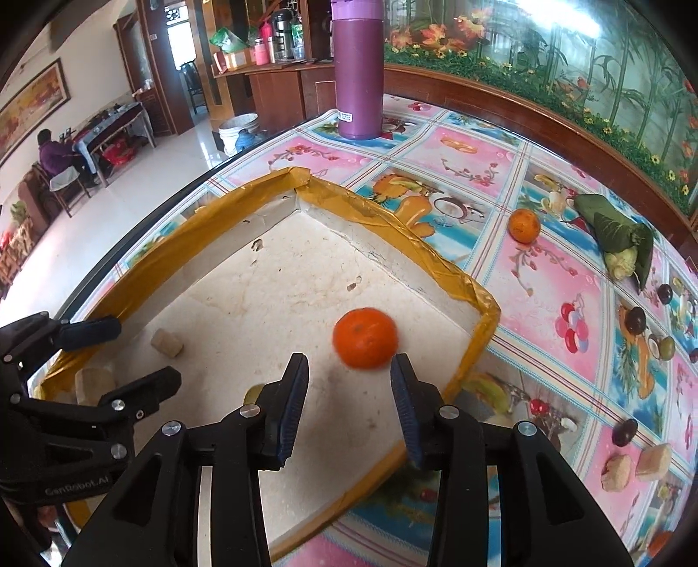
> The tall purple bottle at (359, 70) is it farther from camera than the white foam tray at (244, 227)?
yes
> What is the depth value of the point at (576, 326), in inches? No need to be exact.
~6 inches
> How far is the point at (269, 352) from where the picture was taken, in inches? No need to be exact.
~6 inches
> What is the true 3D distance from the tall purple bottle at (359, 70) to the white foam tray at (244, 227), in inches? No need to be exact.
~10 inches
> i need the depth for the point at (335, 424)
Use inches. No need to be exact.
~5 inches
> From the viewpoint of this shot, is the point at (155, 337) under 4 inches away?
no
> Identify the one closer to the camera: the point at (384, 186) or the point at (275, 353).
the point at (275, 353)
> The point at (334, 222) is how far from the camera, in inches? No need to be exact.
~8 inches
